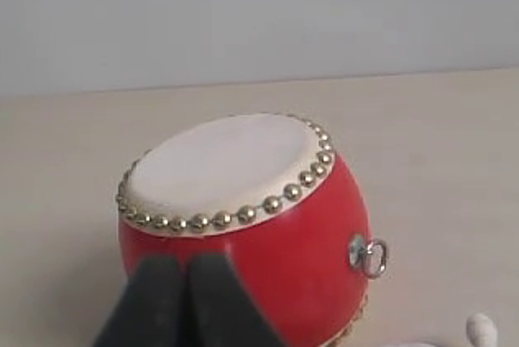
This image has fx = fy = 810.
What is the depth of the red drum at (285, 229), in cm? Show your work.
Real size ≈ 13.5 cm
Opposite edges: (142, 158), (377, 275)
Size in the image = √((377 − 142)² + (275 − 158)²) = 263 px
Distance = focal length × real size / size in the image = 810 × 13.5 / 263 = 41.6 cm
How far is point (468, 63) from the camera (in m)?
0.671
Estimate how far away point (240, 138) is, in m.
0.437
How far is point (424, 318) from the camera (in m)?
0.425
